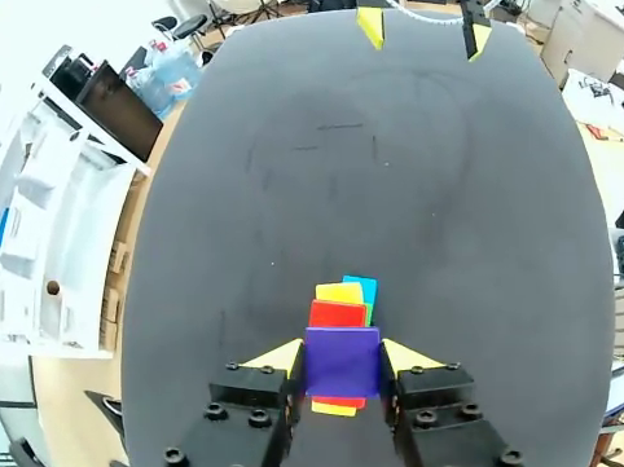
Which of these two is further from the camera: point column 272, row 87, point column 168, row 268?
point column 272, row 87
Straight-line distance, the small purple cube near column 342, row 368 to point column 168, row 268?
about 30.8 centimetres
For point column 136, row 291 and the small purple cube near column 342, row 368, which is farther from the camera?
point column 136, row 291
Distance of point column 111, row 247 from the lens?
about 131.1 centimetres
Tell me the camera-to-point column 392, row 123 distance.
about 32.0 centimetres
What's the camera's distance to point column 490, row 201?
about 26.0 centimetres
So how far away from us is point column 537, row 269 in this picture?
about 22.2 centimetres
